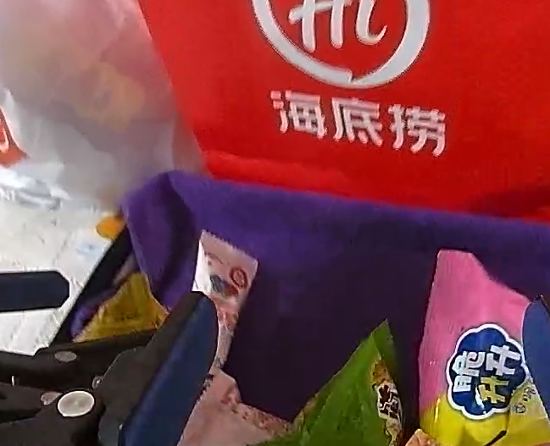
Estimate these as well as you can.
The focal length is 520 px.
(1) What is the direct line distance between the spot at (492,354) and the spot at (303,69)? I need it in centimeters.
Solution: Just about 15.6 centimeters.
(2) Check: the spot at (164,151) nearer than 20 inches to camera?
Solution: yes
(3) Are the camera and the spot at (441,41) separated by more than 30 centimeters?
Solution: no
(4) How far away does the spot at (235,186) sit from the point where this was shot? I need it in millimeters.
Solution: Somewhere near 322 millimeters.
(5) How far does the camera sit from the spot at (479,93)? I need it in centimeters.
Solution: 20.8 centimeters or so.
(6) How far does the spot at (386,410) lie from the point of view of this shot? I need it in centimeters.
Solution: The camera is 19.6 centimeters from the spot at (386,410).
